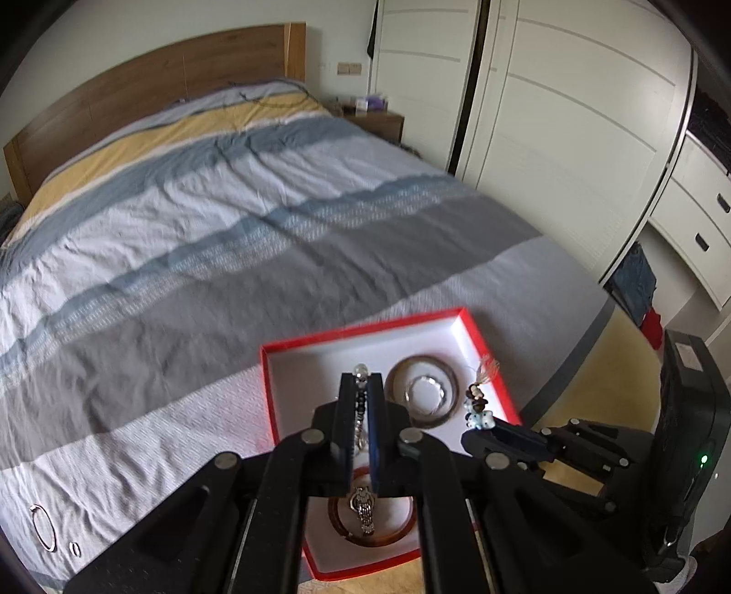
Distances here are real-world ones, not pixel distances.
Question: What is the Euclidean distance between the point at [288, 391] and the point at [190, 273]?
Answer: roughly 0.229 meters

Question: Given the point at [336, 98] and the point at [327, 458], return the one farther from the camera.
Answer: My answer is the point at [336, 98].

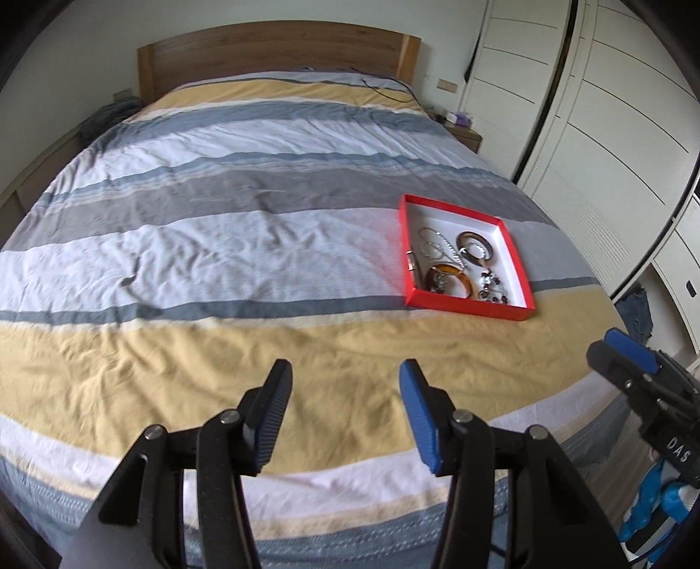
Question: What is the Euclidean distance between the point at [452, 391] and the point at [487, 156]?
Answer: roughly 1.831 meters

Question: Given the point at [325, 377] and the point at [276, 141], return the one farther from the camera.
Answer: My answer is the point at [276, 141].

